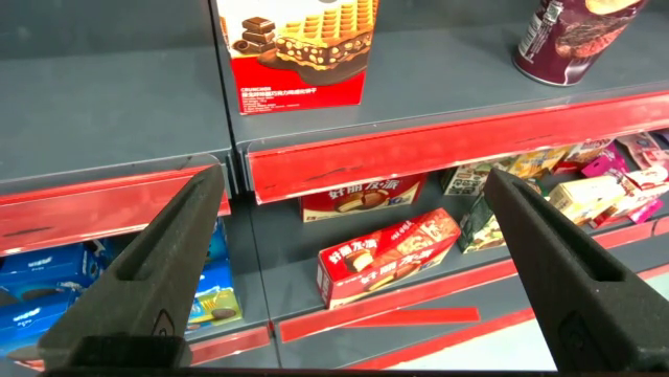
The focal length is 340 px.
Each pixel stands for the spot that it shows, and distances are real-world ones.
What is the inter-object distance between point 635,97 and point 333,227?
33.6 centimetres

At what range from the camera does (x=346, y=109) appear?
0.662ft

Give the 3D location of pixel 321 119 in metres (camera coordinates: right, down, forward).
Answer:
(-0.006, -0.039, 0.195)

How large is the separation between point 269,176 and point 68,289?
0.280 m

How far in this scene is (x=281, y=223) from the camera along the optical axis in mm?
471

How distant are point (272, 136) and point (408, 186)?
1.069ft

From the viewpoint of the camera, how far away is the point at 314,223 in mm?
474

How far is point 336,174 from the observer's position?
196 millimetres

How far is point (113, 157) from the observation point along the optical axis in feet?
0.548

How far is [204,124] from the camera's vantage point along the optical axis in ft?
0.609

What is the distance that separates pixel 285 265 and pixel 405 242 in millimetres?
153

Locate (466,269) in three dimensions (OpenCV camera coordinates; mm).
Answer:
(179, 107, 453)

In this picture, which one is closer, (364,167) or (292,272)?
(364,167)

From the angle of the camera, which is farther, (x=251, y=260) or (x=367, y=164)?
(x=251, y=260)

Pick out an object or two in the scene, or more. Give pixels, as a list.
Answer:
- wafer box (298, 47)

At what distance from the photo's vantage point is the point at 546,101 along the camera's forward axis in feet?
0.728

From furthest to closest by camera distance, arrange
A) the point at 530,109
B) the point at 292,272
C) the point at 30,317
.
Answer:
the point at 292,272 > the point at 30,317 > the point at 530,109

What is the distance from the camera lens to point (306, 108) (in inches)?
7.82
